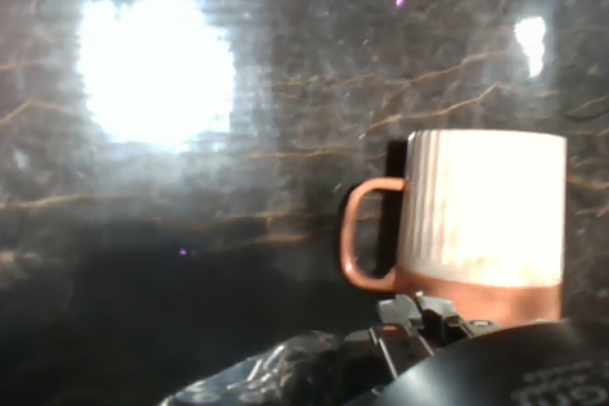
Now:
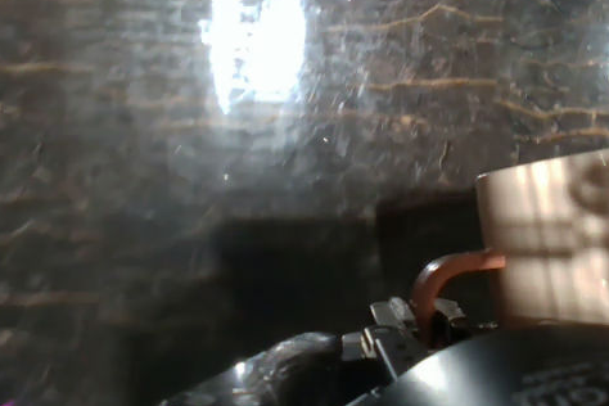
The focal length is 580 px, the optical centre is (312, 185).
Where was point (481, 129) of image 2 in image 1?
hidden
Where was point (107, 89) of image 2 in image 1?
[147, 215]
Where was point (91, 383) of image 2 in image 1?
out of view
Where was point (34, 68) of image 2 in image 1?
[56, 202]
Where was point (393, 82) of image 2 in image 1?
hidden
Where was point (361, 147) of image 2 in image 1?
hidden
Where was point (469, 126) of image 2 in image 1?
hidden
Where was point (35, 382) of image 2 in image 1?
out of view
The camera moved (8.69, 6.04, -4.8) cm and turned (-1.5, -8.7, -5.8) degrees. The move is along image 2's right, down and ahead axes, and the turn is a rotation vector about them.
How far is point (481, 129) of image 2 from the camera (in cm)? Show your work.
In image 1: hidden, so can't triangulate
Depth by eye ≈ 39.0 cm
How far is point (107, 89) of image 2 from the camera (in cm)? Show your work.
In image 1: (147, 215)
Lens distortion: small
Corrected for the turn = (147, 215) rotated by (1.5, 8.7, 5.8) degrees = (238, 187)
Disparity in x = 238 − 107 = 131 px
Pixels from centre = 238 − 312 = -74 px
Depth = (focal length × move right − pixels from centre × move ahead) ÷ disparity = (580 × 8.69 − (-74) × (-4.8)) ÷ 131 = (5040.2 − 355.2) ÷ 131 = 4685 ÷ 131 = 35.8 cm
